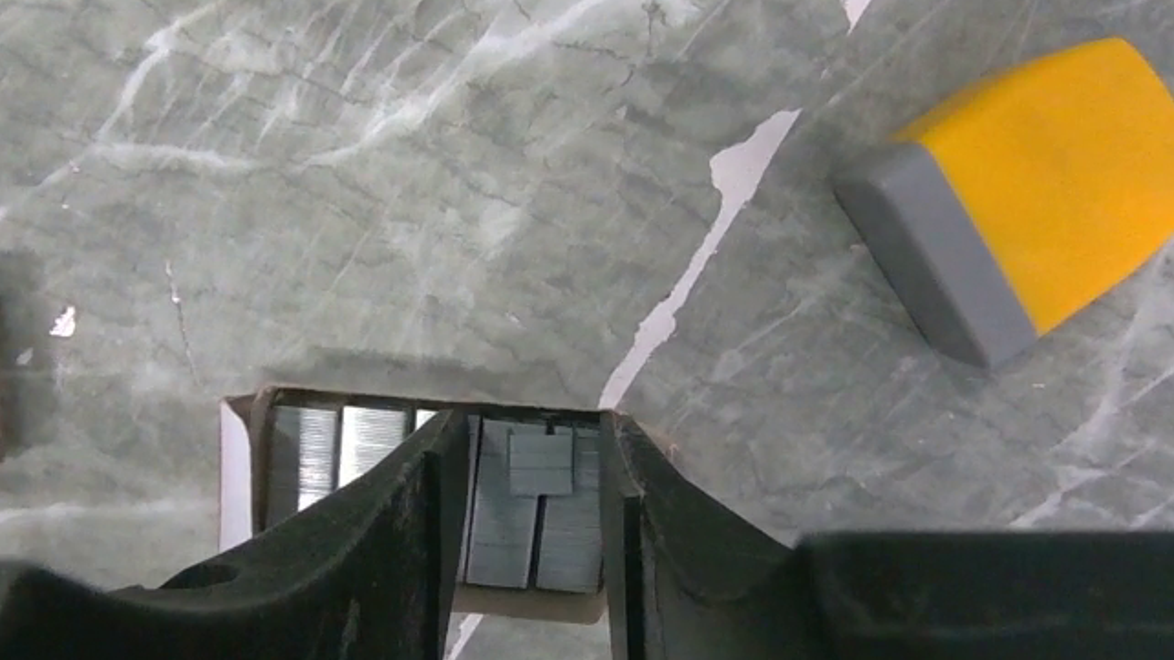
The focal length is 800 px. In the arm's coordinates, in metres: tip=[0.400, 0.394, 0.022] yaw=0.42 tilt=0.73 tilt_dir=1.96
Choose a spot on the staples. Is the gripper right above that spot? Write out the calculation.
Staples: pixel (533, 527)
Going straight down, the gripper lands at: (532, 427)
Gap right in the picture ≈ 0.000 m
Gap up in the picture ≈ -0.021 m
Picture right, in the arm's axes = (cos(yaw), sin(yaw)) = (cos(0.42), sin(0.42)) = (0.913, 0.408)
Picture up, in the arm's axes = (-sin(yaw), cos(yaw)) = (-0.408, 0.913)
Move = gap right × picture right + gap up × picture up = 0.000 × (0.913, 0.408) + (-0.021) × (-0.408, 0.913) = (0.009, -0.019) m
New position = tip + move = (0.400, 0.394) + (0.009, -0.019) = (0.409, 0.375) m
Length of the move = √(0.009² + (-0.019)²) = 0.021 m
Lined up (within 0.02 m)? 0.021 ≥ 0.02, so no
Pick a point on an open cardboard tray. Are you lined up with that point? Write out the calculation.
Open cardboard tray: pixel (240, 472)
Going straight down, the gripper lands at: (532, 427)
Gap right in the picture ≈ -0.053 m
Gap up in the picture ≈ -0.006 m
Picture right, in the arm's axes = (cos(yaw), sin(yaw)) = (cos(0.42), sin(0.42)) = (0.913, 0.408)
Picture up, in the arm's axes = (-sin(yaw), cos(yaw)) = (-0.408, 0.913)
Move = gap right × picture right + gap up × picture up = -0.053 × (0.913, 0.408) + (-0.006) × (-0.408, 0.913) = (-0.046, -0.027) m
New position = tip + move = (0.400, 0.394) + (-0.046, -0.027) = (0.354, 0.367) m
Length of the move = √((-0.046)² + (-0.027)²) = 0.053 m
Lined up (within 0.02 m)? 0.053 ≥ 0.02, so no
